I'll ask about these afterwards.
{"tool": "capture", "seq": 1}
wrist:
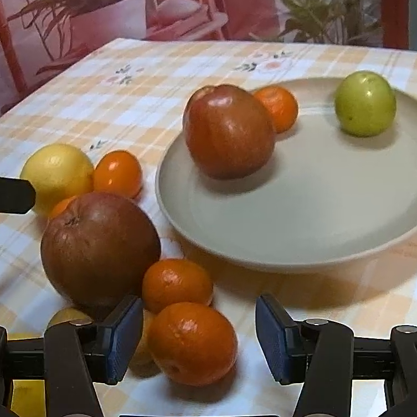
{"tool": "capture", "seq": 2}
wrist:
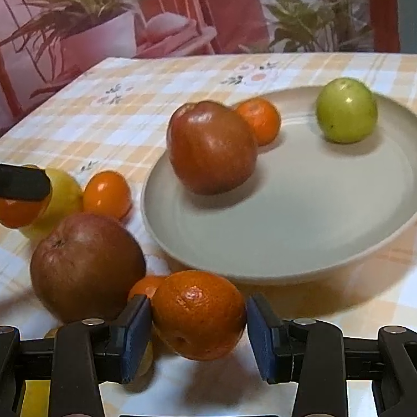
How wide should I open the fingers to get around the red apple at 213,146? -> 5.9 centimetres
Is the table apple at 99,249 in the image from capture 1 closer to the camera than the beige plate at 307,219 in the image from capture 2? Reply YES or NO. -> YES
